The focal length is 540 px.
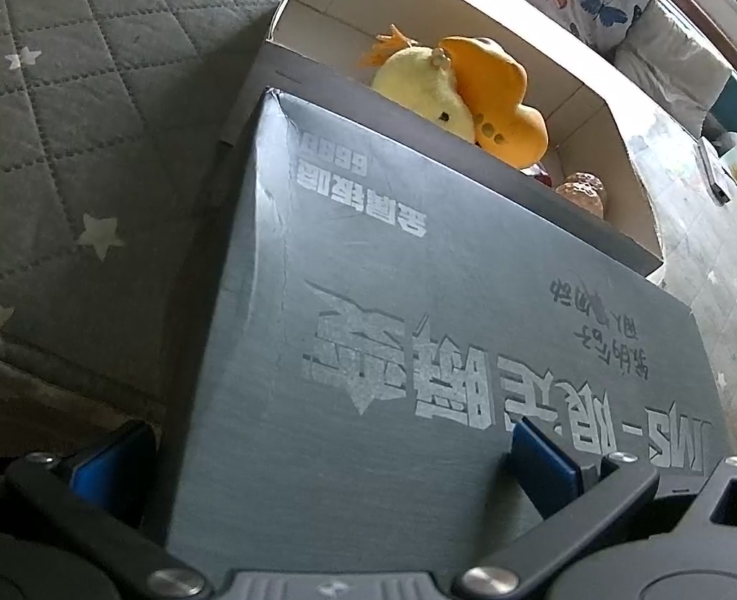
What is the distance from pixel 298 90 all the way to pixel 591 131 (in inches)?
12.07

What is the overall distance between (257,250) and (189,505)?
2.81 inches

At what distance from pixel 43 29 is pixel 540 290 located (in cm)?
30.8

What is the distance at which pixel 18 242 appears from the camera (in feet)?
0.634

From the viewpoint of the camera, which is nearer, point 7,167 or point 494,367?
point 494,367

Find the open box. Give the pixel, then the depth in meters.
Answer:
[597,127], 0.427 meters

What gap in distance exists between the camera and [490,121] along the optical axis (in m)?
0.319

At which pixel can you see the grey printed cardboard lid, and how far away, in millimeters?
[438,365], 158 millimeters

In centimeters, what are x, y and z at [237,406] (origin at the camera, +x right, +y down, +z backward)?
(-3.1, 2.5, -12.2)

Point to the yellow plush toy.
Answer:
(460, 91)

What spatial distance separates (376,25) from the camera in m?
0.389

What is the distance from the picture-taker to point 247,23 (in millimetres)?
336

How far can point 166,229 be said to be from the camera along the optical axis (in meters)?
0.235

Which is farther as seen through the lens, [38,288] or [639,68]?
[639,68]

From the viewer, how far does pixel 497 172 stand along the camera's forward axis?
0.863 feet

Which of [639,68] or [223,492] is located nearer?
[223,492]

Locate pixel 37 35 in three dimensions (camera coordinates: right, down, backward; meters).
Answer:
(-0.193, -0.158, -0.244)

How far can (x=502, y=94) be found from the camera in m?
0.321

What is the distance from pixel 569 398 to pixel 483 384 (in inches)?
1.61

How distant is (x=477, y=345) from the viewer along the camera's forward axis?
0.169 metres
